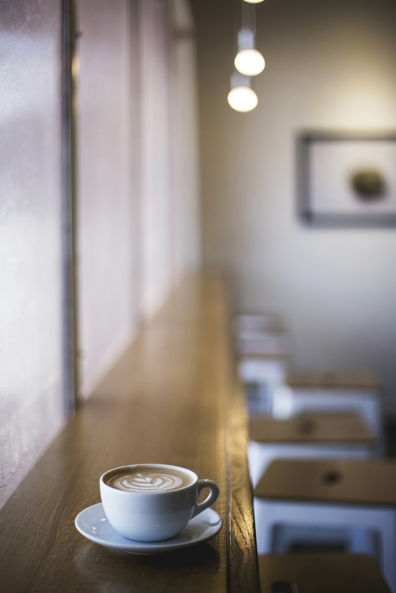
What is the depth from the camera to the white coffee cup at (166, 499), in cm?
61.5
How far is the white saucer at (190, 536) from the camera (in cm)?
64.9
